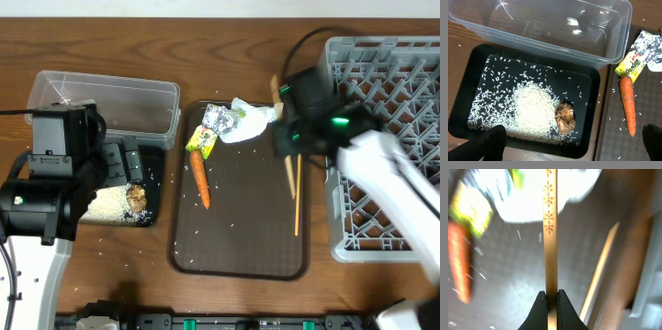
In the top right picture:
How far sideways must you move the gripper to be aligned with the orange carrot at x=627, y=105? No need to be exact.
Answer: right by 12 cm
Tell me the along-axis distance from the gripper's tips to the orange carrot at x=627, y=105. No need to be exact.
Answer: approx. 19 cm
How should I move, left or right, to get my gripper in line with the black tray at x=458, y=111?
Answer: left
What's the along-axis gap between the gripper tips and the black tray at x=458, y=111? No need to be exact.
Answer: approx. 15 cm
